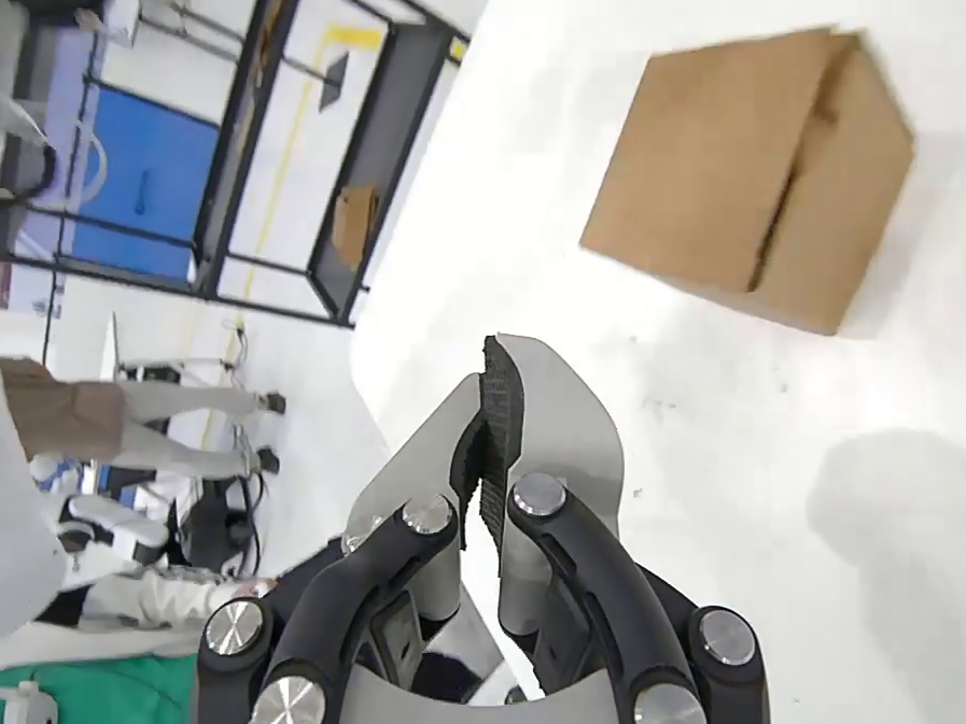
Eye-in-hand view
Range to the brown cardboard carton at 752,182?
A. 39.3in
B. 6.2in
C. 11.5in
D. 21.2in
B
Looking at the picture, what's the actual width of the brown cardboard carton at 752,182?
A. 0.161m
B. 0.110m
B
